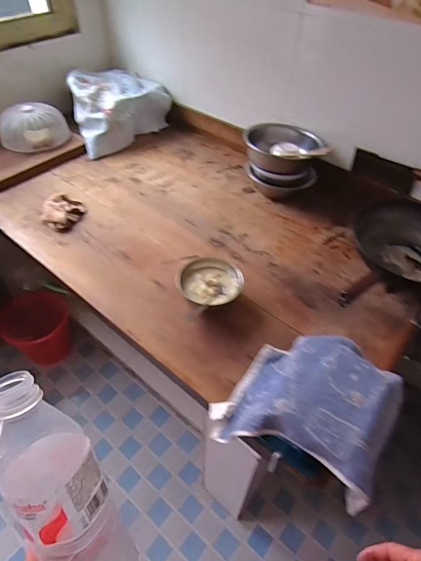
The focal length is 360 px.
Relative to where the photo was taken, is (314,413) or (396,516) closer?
(314,413)

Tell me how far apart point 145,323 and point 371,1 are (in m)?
0.96

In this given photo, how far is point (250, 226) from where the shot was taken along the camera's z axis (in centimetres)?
107.8

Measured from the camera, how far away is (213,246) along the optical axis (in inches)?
40.37

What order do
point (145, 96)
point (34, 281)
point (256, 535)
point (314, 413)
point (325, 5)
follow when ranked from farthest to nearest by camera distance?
point (34, 281) → point (145, 96) → point (256, 535) → point (325, 5) → point (314, 413)

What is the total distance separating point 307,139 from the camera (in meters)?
1.15

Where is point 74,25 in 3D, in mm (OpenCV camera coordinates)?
(-525, -986, 1413)

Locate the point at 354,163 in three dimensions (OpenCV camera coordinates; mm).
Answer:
(444, -361, 1127)

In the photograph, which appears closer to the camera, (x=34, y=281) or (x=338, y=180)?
(x=338, y=180)

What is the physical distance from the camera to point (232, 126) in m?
1.41

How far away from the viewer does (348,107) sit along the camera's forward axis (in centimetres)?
116.4

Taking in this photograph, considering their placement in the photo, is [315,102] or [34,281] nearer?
[315,102]

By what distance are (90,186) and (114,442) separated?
0.90m

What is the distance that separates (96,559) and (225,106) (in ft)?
5.27

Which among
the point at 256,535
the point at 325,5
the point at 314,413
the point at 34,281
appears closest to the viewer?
the point at 314,413

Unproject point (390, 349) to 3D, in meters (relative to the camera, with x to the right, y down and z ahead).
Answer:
(0.419, 0.159, 0.848)

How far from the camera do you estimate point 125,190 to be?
118.7 cm

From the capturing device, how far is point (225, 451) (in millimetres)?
1271

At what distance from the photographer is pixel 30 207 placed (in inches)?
44.44

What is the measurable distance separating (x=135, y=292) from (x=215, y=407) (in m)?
0.36

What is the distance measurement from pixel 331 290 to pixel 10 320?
4.088ft

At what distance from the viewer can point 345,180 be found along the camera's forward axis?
1181mm

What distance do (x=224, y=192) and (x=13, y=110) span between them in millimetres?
786
